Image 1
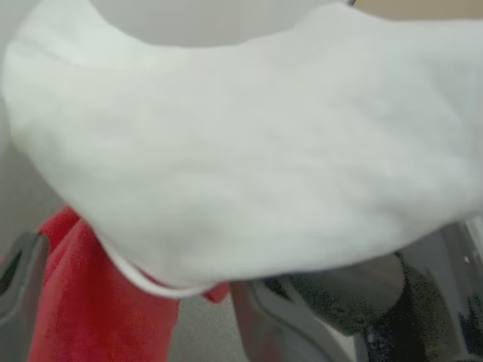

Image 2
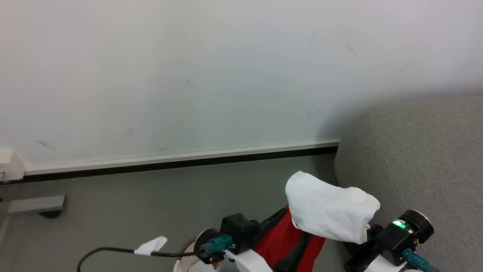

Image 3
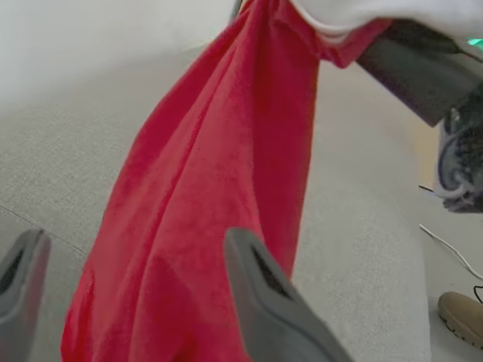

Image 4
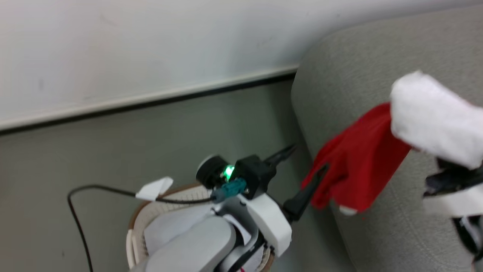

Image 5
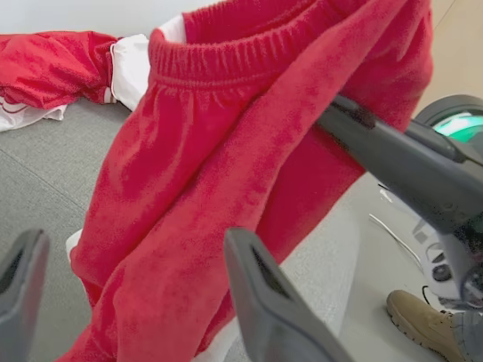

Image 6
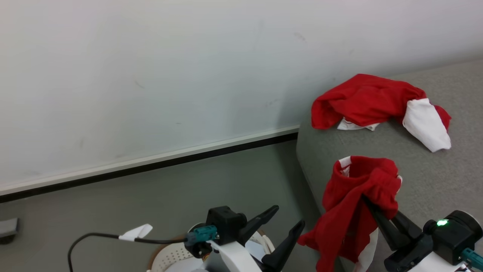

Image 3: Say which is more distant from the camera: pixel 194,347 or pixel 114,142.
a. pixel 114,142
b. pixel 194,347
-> a.
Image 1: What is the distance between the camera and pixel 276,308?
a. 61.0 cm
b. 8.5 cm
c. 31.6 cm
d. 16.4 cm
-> b.
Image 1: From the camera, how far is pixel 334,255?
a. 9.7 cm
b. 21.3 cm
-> a.
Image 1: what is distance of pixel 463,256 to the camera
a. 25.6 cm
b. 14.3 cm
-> b.
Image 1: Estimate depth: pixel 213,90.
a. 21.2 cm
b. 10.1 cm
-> b.
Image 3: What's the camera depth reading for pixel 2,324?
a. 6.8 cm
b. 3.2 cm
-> a.
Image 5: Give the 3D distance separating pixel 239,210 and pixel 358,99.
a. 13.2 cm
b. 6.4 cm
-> b.
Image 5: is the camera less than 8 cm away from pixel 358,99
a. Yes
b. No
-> b.
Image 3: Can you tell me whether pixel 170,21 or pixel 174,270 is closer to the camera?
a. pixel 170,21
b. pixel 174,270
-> b.
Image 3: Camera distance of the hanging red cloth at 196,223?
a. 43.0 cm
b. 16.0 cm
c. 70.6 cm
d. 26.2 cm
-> b.
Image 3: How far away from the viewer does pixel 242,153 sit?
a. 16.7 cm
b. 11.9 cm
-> a.
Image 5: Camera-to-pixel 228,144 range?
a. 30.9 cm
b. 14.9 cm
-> b.
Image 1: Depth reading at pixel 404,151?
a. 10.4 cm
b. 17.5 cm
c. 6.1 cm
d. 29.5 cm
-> a.
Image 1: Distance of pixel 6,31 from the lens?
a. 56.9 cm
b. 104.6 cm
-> a.
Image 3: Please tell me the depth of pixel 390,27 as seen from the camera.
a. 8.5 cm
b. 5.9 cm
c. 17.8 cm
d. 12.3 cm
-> c.
